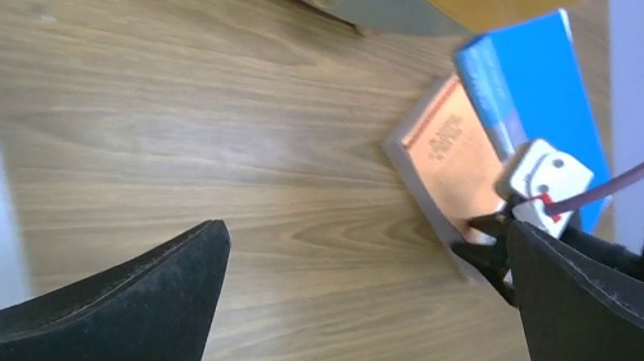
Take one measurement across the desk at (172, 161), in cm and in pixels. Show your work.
Physical size ≈ 30.2 cm
Edge pixels: (11, 200), (413, 104)
Size in the image = sqrt((413 - 11)^2 + (200 - 104)^2) = 413 px
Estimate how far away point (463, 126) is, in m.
0.472
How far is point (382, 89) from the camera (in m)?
0.429
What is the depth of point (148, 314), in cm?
10.2
